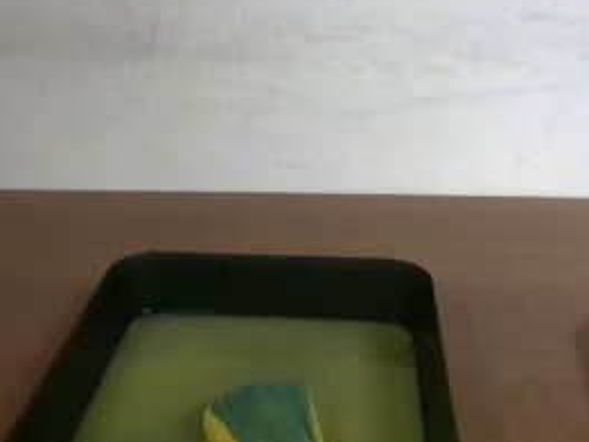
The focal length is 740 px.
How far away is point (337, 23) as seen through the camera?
0.57 meters

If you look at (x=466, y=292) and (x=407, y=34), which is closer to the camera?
(x=466, y=292)

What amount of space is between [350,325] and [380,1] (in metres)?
0.26

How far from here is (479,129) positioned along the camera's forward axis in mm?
603

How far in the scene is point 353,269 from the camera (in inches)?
17.14

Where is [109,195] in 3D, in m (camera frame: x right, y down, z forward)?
(-0.158, -0.021, 0.631)

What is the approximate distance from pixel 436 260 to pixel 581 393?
0.16 m

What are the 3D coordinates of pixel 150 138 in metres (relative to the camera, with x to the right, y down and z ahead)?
(-0.121, -0.068, 0.621)

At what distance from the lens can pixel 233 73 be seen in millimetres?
593

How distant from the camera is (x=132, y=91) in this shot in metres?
0.60

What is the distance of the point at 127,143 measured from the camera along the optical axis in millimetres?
624

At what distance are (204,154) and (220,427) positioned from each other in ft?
1.09

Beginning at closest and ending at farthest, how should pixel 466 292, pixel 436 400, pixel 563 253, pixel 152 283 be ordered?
pixel 436 400, pixel 152 283, pixel 466 292, pixel 563 253

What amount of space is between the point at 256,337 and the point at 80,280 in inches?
5.68

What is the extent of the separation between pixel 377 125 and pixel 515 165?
12.0 cm

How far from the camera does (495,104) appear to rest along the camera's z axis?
1.945 ft

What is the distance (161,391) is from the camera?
1.255 ft

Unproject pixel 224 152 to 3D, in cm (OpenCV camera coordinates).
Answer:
(-5.9, -5.7, 62.2)

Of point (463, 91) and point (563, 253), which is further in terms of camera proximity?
point (463, 91)

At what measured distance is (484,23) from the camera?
1.859 ft

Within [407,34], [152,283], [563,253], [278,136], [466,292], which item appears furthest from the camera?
[278,136]

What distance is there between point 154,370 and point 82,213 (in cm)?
23.8

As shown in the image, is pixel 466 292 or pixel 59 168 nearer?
pixel 466 292
